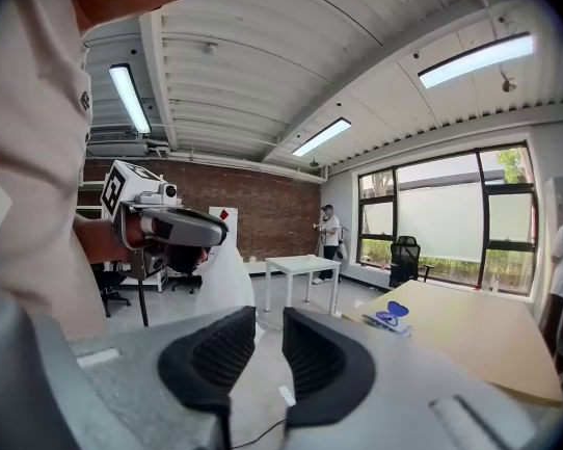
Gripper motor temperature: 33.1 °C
Is the point near column 387, row 320 less than 30cm from the camera? True or false?

false

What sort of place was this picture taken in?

An indoor workspace or lab

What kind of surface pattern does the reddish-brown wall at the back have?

Brickwork

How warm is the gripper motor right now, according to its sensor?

The gripper motor is at 33.1 °C.

Depth to point column 286, row 216, please. Reply in plain English.

Around 434cm.

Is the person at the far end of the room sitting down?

No, they're standing.

